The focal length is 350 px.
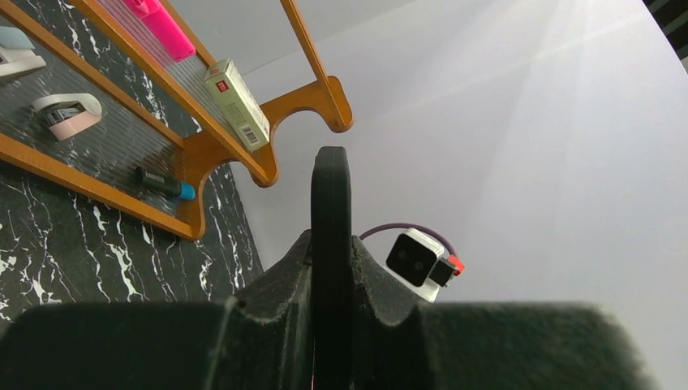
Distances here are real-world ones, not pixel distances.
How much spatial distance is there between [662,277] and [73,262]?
38.17 inches

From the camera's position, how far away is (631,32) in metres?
0.731

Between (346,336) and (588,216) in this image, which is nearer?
(346,336)

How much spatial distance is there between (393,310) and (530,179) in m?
0.780

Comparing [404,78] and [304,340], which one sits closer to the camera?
[304,340]

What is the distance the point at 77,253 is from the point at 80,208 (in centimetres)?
5.3

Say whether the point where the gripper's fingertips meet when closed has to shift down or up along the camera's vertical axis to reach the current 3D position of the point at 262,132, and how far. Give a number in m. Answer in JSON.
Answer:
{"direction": "up", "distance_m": 0.107}

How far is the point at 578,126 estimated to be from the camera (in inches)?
28.79

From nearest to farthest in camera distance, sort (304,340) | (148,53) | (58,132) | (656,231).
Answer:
1. (304,340)
2. (148,53)
3. (58,132)
4. (656,231)

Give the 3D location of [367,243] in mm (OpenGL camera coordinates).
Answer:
(68, -101, -792)

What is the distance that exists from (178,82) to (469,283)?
66.1cm

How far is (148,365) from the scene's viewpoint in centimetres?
3.0

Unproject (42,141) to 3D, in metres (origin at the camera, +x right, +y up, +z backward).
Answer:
(-0.296, 0.057, -0.348)

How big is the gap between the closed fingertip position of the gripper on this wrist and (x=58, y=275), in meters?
0.316

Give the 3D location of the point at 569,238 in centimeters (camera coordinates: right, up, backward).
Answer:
(47.8, -8.3, -71.8)

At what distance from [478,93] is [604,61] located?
10.39 inches

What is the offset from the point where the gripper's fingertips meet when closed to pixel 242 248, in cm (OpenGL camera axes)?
(-19.4, -8.5, -57.8)

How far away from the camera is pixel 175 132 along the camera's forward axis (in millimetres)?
639

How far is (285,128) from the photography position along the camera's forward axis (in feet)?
2.778

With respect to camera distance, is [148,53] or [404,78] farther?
[404,78]

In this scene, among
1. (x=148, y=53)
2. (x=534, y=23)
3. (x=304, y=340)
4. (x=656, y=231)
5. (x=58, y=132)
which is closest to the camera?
(x=304, y=340)

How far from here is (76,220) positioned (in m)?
0.365

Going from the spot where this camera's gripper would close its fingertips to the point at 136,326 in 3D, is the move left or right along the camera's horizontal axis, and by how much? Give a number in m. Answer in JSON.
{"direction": "left", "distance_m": 0.016}

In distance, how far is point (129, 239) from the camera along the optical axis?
0.428m

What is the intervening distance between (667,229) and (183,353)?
93.8cm

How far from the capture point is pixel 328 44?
845 millimetres

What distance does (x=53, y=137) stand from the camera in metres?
0.361
